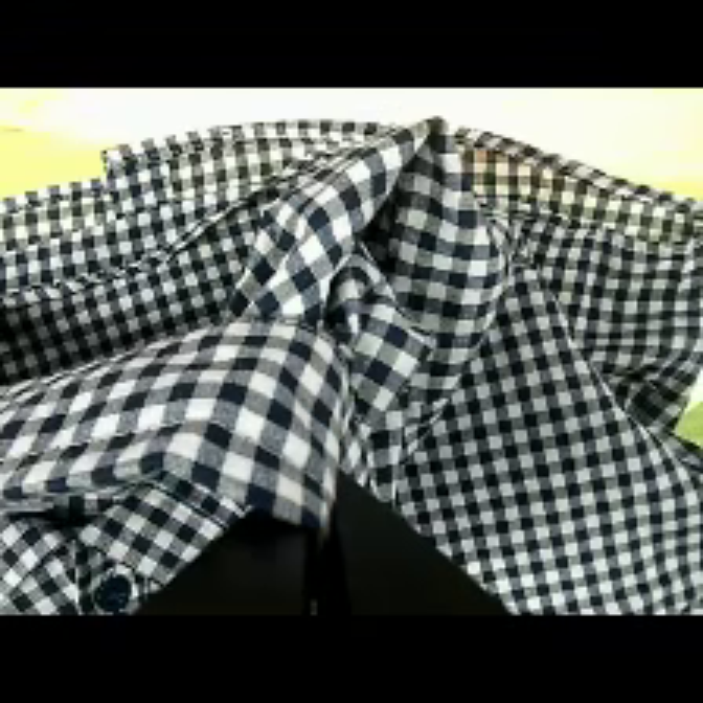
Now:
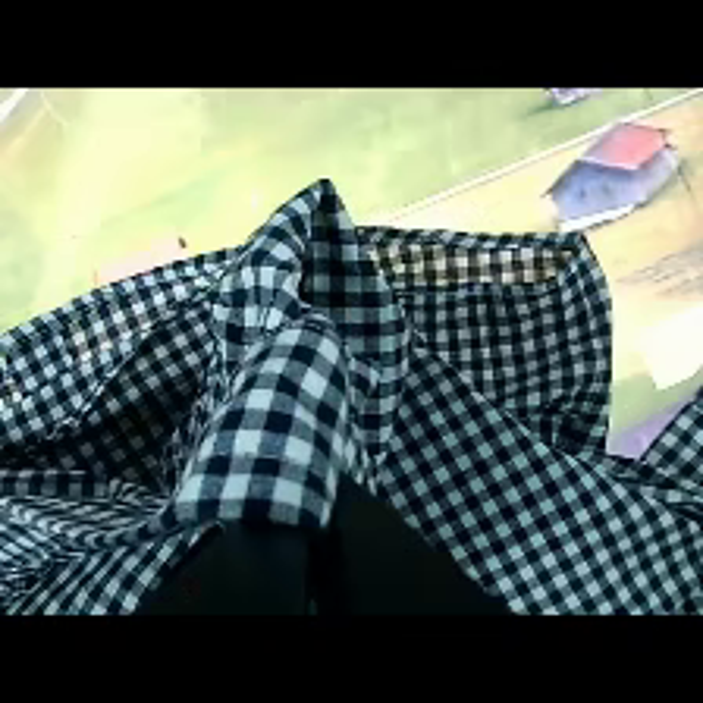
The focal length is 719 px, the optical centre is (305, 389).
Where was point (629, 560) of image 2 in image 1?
[668, 541]
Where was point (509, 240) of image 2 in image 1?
[646, 192]
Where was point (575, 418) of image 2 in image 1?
[655, 391]
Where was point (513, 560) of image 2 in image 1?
[555, 512]
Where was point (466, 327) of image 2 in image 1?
[574, 270]
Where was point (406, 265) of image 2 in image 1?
[533, 188]
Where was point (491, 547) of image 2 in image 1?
[538, 494]
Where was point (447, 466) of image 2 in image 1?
[522, 403]
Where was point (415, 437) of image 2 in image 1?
[498, 365]
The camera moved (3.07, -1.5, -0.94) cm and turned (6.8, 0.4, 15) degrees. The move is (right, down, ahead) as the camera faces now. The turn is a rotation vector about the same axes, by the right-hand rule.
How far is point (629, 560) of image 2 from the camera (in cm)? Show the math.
Match in image 1: (668, 541)
Lens distortion: small
Without the rotation = (668, 541) rotated by (-6.8, -0.4, -15) degrees = (709, 529)
Shift in x = 709 - 629 = 80 px
Pixels from centre = 709 - 305 = 404 px
Depth = (focal length * move right - pixels from centre * move ahead) / shift = (719 * 3.07 - 404 * (-0.94)) / 80 = (2207.33 - (-379.76)) / 80 = 2587.09 / 80 = 32.3 cm
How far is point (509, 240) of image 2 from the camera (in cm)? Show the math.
Match in image 1: (646, 192)
Lens distortion: small
Without the rotation = (646, 192) rotated by (-6.8, -0.4, -15) degrees = (580, 204)
Shift in x = 580 - 509 = 71 px
Pixels from centre = 580 - 305 = 275 px
Depth = (focal length * move right - pixels from centre * move ahead) / shift = (719 * 3.07 - 275 * (-0.94)) / 71 = (2207.33 - (-258.5)) / 71 = 2465.83 / 71 = 34.7 cm
